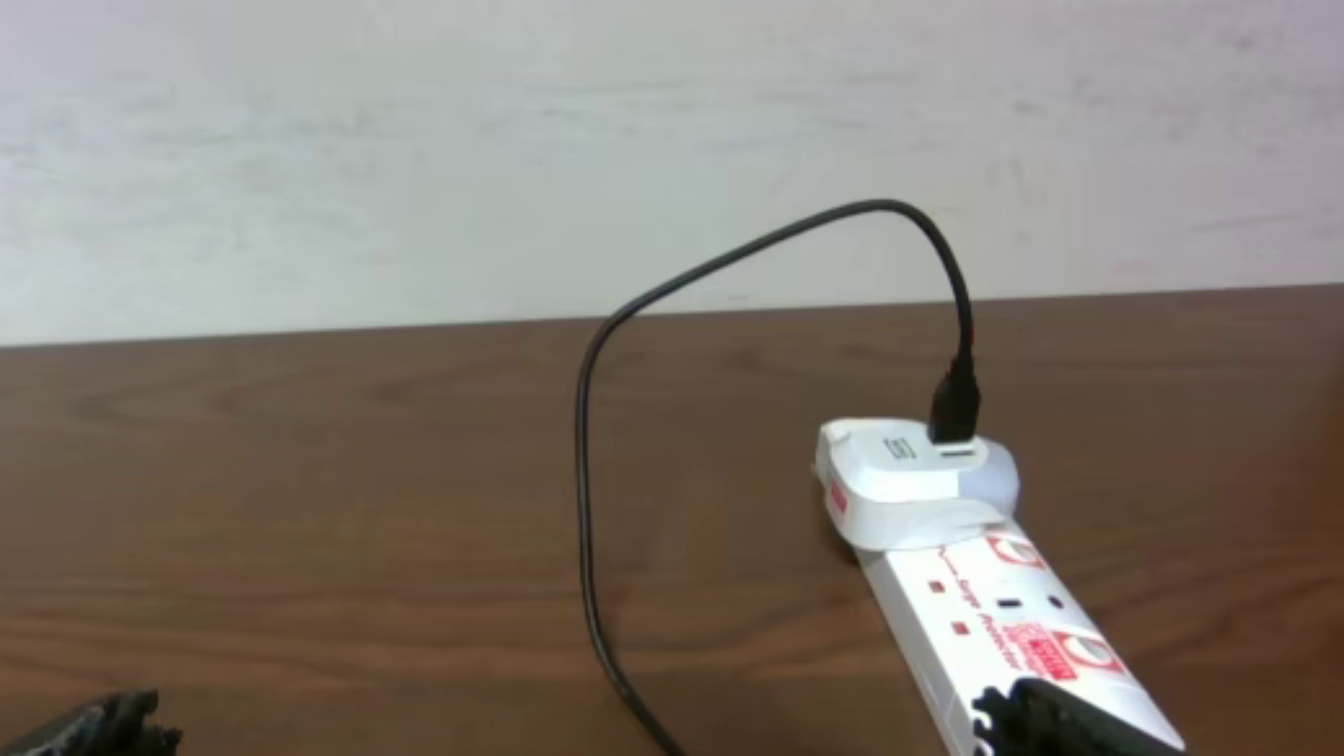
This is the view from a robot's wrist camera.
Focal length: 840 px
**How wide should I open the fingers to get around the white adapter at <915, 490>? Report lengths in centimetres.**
5.2 centimetres

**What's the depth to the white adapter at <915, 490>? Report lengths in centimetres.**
32.7 centimetres

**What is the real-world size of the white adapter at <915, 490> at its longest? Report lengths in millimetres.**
74 millimetres

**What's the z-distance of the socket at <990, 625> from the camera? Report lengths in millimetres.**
299 millimetres

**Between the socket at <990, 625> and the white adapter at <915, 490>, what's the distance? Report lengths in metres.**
0.057 metres

